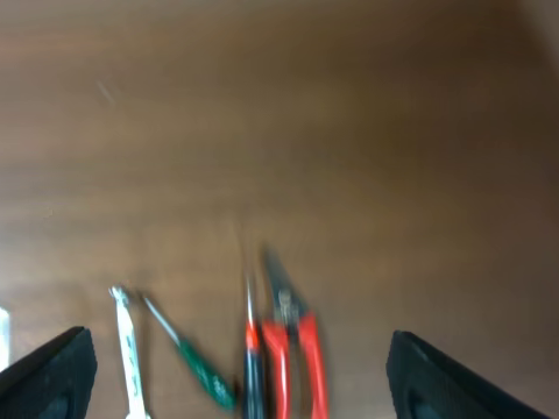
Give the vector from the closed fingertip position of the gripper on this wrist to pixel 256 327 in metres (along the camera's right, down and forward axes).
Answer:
(-0.012, 0.079, 0.270)

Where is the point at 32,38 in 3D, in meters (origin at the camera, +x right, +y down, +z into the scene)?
(-0.312, -0.216, 0.442)

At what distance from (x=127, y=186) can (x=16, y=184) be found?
11.7cm

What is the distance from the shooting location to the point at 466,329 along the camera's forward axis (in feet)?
1.31

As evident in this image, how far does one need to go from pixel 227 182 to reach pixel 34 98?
0.25 metres

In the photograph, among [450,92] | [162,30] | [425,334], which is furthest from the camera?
[450,92]

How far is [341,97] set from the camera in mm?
483

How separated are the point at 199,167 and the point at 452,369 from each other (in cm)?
37.1

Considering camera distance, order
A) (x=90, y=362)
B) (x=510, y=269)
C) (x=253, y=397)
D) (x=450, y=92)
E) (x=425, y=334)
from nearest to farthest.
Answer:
(x=90, y=362)
(x=253, y=397)
(x=425, y=334)
(x=510, y=269)
(x=450, y=92)

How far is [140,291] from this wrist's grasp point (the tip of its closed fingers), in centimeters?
29.6

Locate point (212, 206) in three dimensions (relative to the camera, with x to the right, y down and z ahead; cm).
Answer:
(-7.3, -0.3, 40.2)

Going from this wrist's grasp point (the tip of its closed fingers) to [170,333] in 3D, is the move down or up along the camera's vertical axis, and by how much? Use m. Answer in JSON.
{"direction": "down", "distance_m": 0.083}

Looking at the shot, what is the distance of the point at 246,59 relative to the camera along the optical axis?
0.48 m

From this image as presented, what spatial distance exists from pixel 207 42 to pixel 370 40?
0.22 meters

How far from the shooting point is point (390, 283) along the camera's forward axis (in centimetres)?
40.5

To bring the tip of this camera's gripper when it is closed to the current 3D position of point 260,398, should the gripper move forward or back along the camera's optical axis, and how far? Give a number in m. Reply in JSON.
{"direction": "forward", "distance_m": 0.242}

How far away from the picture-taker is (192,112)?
0.44 m

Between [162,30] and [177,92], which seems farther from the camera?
[162,30]

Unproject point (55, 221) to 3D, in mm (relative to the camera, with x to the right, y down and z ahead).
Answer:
(-232, 13, 367)

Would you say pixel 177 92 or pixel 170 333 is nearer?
pixel 170 333

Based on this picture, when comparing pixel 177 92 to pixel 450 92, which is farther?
pixel 450 92

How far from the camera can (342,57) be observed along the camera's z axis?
0.51m

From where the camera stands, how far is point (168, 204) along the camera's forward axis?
0.40 meters

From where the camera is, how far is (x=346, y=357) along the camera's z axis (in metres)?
0.37

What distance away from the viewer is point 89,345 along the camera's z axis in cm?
8.9

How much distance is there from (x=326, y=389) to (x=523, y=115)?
0.43m

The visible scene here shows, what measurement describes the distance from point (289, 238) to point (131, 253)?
6.47 inches
